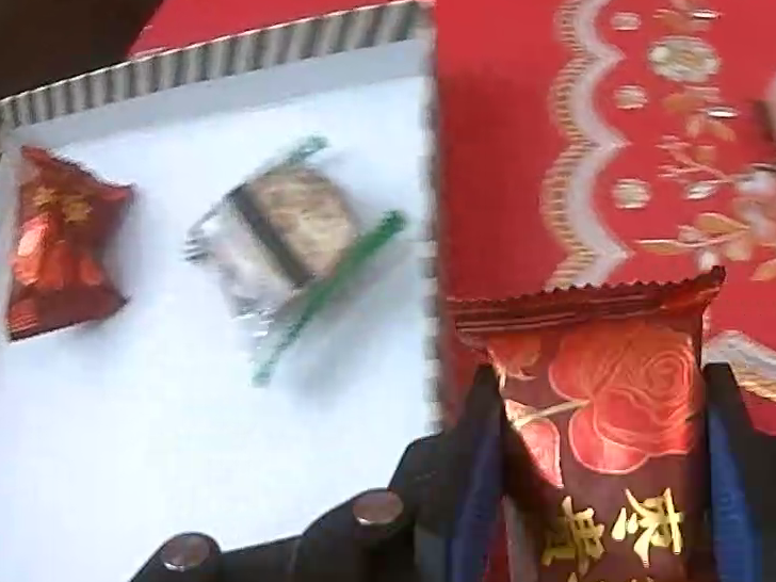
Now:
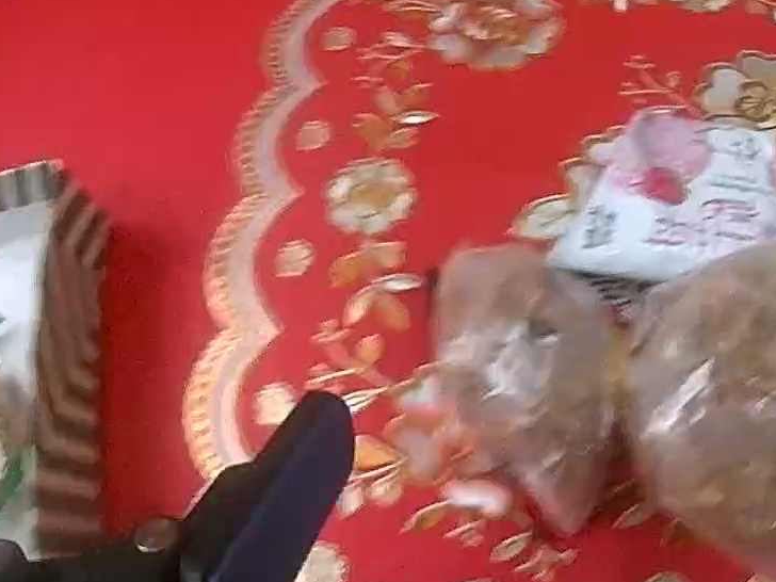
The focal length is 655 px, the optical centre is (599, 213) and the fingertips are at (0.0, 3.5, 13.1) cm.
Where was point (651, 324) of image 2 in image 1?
out of view
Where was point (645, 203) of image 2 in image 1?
out of view
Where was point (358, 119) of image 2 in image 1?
[659, 13]
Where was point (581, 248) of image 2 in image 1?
out of view
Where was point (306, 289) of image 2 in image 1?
[646, 116]
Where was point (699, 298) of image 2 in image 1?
out of view
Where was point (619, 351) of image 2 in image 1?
out of view
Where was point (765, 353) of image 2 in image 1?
out of view
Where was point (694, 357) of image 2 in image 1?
out of view
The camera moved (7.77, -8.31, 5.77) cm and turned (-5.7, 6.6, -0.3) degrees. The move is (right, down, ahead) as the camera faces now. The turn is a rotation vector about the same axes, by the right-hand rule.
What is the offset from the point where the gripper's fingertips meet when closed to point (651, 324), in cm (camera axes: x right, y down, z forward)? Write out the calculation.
Same point in image 1: out of view, so can't triangulate
Depth by eye ≈ 14.3 cm
Right of the camera = (x - centre x) × depth / focal length = (651 - 599) × 14.3 / 655 = 1.1 cm
Down from the camera = (y - centre y) × depth / focal length = (324 - 213) × 14.3 / 655 = 2.4 cm
Offset = (right, down, depth) - fingertips = (1.1, 2.4, 14.3) - (0.0, 3.5, 13.1) = (1.1, -1.1, 1.2) cm
Between the fingers? maybe
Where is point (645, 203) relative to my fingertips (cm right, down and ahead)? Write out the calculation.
Same point in image 1: out of view, so can't triangulate
Depth by eye ≈ 17.8 cm
Right of the camera = (x - centre x) × depth / focal length = (645 - 599) × 17.8 / 655 = 1.3 cm
Down from the camera = (y - centre y) × depth / focal length = (203 - 213) × 17.8 / 655 = -0.3 cm
Offset = (right, down, depth) - fingertips = (1.3, -0.3, 17.8) - (0.0, 3.5, 13.1) = (1.3, -3.8, 4.7) cm
Between the fingers? no
